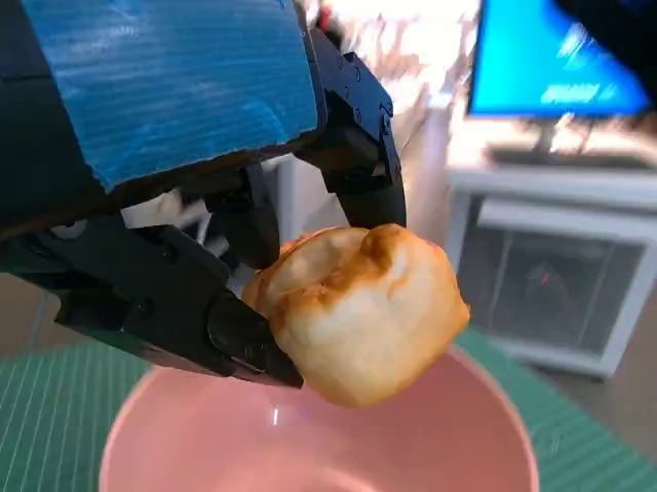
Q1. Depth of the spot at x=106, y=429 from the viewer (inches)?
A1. 11.8 inches

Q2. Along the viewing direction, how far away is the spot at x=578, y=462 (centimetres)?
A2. 29.1 centimetres

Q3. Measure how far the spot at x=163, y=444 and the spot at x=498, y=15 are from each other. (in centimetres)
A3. 98.2 centimetres

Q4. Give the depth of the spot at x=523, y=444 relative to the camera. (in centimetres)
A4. 19.3 centimetres

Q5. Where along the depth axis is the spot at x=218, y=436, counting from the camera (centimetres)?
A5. 23.8 centimetres

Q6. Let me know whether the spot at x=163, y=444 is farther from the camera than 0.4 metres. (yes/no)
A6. no

